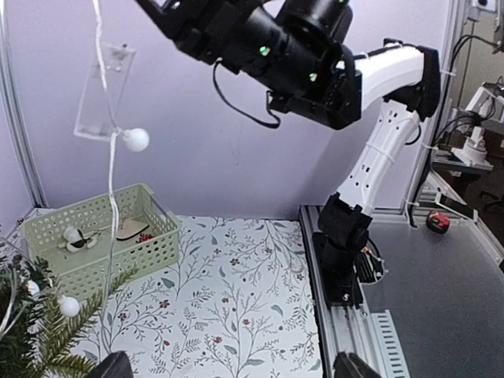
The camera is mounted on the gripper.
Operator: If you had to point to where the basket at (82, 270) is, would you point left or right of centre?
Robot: Left.
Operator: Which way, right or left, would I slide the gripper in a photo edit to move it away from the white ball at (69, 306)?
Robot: Right.
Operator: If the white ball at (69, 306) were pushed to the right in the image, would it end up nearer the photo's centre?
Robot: Yes.
